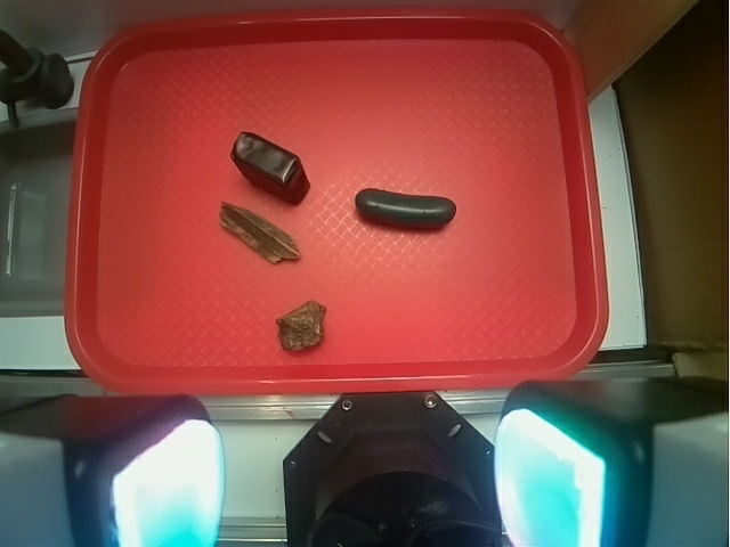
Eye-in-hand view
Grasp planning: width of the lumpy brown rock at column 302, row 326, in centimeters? Roughly 4 centimeters
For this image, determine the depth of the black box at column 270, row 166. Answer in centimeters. Roughly 26 centimeters
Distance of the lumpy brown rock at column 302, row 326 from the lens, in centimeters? Roughly 27 centimeters
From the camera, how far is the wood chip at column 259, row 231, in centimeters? Roughly 29 centimeters
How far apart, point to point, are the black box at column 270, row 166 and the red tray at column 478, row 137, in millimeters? Roughly 167 millimeters
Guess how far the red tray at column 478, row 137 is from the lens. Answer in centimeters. Roughly 30 centimeters
